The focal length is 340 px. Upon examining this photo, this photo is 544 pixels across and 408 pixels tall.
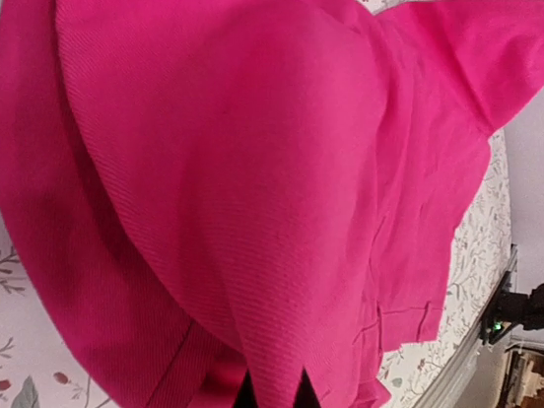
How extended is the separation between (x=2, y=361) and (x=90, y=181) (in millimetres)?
97

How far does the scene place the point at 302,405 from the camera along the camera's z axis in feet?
0.217

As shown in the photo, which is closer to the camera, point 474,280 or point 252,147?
point 252,147

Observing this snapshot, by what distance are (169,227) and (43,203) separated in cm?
5.6

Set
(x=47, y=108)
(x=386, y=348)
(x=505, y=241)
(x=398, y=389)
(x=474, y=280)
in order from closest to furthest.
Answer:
(x=47, y=108)
(x=386, y=348)
(x=398, y=389)
(x=474, y=280)
(x=505, y=241)

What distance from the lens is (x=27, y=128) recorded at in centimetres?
11.0

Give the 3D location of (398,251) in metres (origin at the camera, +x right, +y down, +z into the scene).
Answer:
(0.105, 0.040, 0.265)

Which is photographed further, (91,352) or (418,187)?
(418,187)

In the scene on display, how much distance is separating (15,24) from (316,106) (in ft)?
0.447

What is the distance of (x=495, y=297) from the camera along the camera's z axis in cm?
53.9

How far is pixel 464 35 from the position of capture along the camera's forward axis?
270 mm

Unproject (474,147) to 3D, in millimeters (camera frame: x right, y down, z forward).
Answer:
(233, -64, 335)

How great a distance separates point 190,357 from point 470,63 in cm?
35.7

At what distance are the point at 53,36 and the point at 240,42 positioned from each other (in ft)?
0.292

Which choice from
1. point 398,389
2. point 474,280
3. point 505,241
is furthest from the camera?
point 505,241

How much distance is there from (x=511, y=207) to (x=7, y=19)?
887 mm

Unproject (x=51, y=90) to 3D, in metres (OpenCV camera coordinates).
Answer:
(-0.092, -0.047, 0.114)

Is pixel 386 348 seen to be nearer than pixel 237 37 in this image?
No

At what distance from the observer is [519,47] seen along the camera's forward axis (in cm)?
25.6

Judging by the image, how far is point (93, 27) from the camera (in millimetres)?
110

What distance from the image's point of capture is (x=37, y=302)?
12.3cm

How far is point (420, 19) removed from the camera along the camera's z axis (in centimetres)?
28.5

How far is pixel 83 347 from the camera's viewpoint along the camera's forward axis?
12.8 centimetres
